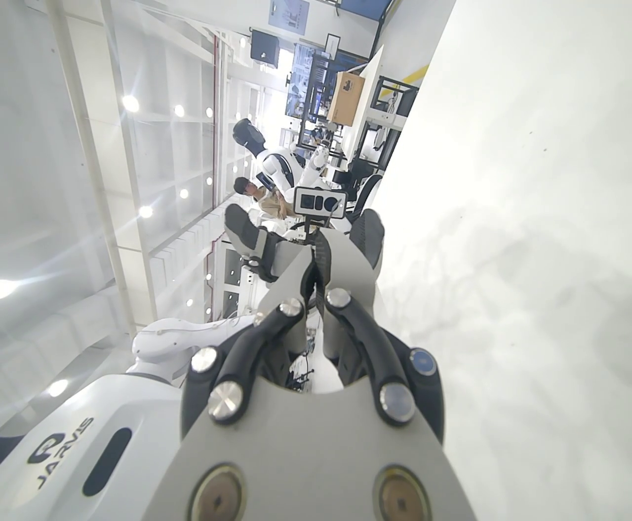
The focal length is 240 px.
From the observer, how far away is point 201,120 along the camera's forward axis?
4.776m

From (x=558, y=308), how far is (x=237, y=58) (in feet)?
20.688

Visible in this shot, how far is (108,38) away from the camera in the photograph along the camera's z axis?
2783 mm

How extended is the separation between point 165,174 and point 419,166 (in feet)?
17.510

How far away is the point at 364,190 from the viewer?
6.576ft

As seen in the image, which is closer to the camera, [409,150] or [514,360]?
[514,360]

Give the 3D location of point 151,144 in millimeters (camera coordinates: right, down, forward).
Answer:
(-3084, -1933, 3993)

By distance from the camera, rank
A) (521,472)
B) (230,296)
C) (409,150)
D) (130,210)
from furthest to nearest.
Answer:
(230,296)
(130,210)
(409,150)
(521,472)

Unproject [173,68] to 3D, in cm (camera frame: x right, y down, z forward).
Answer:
(-270.9, -336.1, 402.8)

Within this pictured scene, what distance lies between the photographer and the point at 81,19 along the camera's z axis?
2.665 metres

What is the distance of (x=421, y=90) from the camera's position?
46.4 centimetres

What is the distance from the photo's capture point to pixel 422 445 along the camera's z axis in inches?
2.06

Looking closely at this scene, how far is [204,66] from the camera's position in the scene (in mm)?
4593

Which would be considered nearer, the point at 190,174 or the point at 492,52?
the point at 492,52

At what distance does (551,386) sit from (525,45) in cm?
31.9

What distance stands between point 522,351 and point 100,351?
245.02 inches

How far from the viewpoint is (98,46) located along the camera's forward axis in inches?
110.01

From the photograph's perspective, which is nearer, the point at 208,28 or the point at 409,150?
the point at 409,150

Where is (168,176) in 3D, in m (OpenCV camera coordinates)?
(-3.093, -1.503, 4.466)

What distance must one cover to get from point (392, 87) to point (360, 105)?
3.513ft

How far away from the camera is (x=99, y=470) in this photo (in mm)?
278

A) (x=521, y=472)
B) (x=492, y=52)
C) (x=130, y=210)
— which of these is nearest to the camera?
(x=521, y=472)
